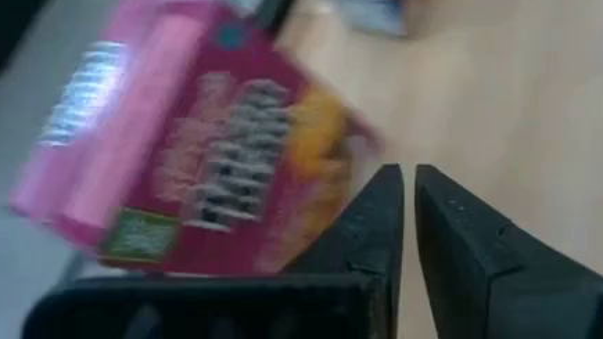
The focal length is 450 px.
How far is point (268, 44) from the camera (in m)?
0.14
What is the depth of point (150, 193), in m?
0.11
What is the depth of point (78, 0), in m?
2.04
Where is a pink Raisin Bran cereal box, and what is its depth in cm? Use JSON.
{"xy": [204, 157], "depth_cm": 12.3}
